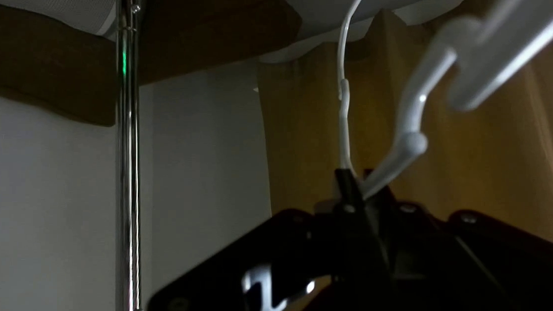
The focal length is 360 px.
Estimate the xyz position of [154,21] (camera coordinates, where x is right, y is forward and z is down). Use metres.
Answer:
(-0.440, 1.331, -0.487)

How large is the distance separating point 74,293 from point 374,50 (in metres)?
1.47

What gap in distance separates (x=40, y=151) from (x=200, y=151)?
24.79 inches

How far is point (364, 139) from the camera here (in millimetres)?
1255

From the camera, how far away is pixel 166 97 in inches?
74.38

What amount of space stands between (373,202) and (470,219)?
0.119 feet

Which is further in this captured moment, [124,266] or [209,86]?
[209,86]

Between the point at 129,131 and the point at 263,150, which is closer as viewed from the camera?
the point at 129,131

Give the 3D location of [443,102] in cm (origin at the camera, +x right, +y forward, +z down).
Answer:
(52.7, 112.5, -16.6)

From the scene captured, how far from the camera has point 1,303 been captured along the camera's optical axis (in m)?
1.25

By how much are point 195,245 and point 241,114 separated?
63.9cm

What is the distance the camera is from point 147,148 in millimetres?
1859

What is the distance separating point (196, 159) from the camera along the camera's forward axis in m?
1.75

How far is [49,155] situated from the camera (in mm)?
1420

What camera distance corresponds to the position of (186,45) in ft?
4.33

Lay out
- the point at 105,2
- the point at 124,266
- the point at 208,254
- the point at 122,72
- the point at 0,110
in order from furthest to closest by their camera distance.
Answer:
the point at 208,254
the point at 0,110
the point at 105,2
the point at 122,72
the point at 124,266

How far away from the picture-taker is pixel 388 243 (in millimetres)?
128

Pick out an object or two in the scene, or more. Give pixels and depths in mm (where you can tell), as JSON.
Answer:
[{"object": "rack post", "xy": [128, 170], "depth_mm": 417}, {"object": "hanger", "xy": [515, 46]}]
